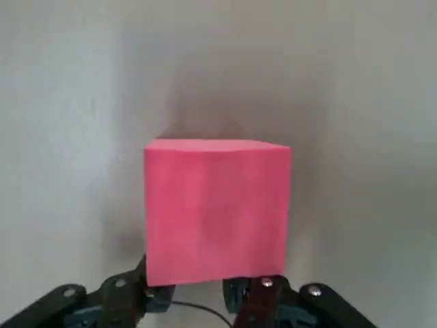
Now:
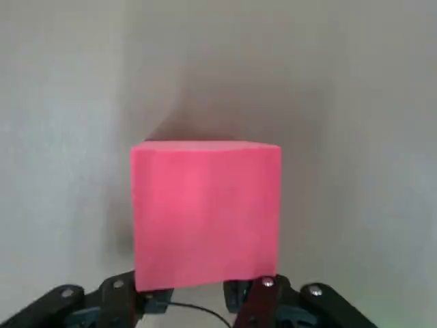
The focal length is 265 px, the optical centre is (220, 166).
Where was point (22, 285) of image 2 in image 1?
out of view
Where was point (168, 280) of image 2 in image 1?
moved
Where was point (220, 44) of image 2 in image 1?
out of view
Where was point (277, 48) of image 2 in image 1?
out of view
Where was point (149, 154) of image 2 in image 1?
moved
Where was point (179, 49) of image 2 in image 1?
out of view
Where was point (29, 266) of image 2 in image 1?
out of view
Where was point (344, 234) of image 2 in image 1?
out of view
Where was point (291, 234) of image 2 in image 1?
out of view
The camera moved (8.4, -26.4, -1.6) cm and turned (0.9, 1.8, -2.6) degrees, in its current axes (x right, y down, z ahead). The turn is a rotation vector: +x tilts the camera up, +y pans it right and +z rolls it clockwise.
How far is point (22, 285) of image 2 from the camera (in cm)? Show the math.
In image 1: out of view, so can't triangulate
Depth ~ 15.2 cm
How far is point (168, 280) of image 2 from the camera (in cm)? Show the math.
In image 1: it moved, so can't triangulate
Depth ~ 10.2 cm
